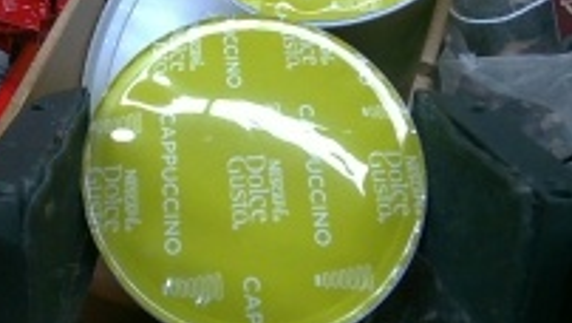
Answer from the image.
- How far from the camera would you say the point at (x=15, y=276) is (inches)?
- 2.6 in.
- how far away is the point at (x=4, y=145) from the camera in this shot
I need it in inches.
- 2.9 in.
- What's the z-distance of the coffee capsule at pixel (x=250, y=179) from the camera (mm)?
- 79 mm.
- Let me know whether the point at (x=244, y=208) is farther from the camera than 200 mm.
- No.
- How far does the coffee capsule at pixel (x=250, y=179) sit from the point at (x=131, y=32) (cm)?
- 6.9 cm.
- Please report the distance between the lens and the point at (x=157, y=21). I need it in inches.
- 5.3 in.
